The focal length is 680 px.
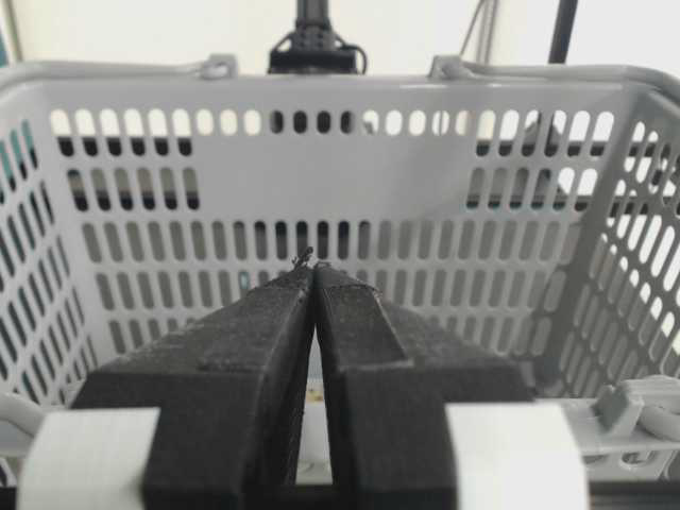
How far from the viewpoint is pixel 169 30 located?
3.899 ft

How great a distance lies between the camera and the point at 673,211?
0.409 metres

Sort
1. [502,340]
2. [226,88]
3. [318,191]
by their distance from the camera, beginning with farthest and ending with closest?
[502,340]
[318,191]
[226,88]

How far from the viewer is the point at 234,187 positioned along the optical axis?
1.583ft

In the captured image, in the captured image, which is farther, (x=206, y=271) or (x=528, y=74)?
(x=206, y=271)

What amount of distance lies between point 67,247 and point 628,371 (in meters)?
0.397

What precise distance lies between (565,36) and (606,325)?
0.896 metres

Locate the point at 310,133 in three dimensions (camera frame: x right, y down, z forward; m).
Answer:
(-0.011, -0.080, 0.459)

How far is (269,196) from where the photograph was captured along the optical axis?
487 mm

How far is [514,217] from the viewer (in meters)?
0.508

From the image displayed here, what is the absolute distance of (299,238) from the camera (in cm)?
51.8

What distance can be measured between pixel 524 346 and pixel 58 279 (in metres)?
0.370

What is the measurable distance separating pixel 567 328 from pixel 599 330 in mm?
43

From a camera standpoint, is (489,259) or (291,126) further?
(489,259)

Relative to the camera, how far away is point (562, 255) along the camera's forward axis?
0.532m

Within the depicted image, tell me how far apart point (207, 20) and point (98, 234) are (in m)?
0.785

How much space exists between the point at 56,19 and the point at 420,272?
94.4cm

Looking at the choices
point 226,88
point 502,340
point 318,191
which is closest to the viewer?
point 226,88

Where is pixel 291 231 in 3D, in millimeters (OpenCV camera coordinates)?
(-27, -15, 506)

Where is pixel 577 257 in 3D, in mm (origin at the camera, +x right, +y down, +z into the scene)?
(193, 5, 521)

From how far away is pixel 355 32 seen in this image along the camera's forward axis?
1183 mm

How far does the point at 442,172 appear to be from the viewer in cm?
48.4

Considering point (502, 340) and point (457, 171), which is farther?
point (502, 340)
